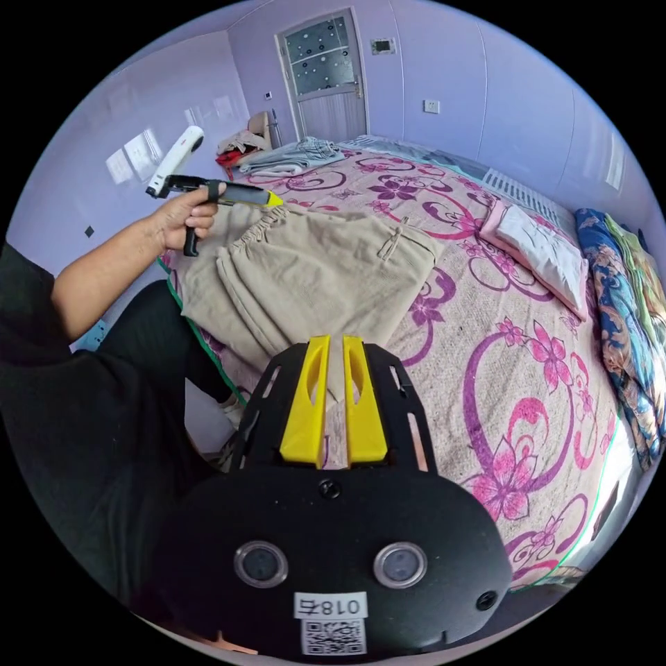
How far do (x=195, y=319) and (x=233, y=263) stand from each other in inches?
4.47

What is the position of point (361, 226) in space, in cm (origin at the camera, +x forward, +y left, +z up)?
(27.2, -4.3, 17.2)

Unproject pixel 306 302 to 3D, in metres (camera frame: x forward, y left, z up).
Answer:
(0.257, 0.036, 0.047)

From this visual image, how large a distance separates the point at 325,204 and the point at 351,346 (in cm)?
47.6

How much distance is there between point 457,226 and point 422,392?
391mm

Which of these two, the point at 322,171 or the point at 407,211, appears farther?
the point at 322,171

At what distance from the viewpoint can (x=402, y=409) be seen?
73 millimetres

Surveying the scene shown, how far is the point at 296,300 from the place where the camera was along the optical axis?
10.16 inches

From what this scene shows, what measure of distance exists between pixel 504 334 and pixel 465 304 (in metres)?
0.07

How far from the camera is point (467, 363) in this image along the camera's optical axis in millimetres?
210

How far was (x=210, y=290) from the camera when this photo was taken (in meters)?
0.29

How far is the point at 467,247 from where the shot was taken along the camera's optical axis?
0.31 m

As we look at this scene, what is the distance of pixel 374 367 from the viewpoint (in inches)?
3.68

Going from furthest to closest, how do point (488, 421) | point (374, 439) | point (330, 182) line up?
point (330, 182) → point (488, 421) → point (374, 439)

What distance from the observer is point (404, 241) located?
0.854 ft

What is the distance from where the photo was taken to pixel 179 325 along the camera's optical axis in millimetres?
363

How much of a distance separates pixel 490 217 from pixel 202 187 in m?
0.62

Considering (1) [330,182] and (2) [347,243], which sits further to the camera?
(1) [330,182]

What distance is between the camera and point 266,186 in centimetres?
55.5

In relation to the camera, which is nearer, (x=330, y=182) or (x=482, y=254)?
(x=482, y=254)

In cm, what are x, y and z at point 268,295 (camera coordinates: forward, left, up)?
(25.9, 8.9, 5.9)

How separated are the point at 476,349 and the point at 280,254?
12.35 inches

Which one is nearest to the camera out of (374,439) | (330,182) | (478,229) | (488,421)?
(374,439)
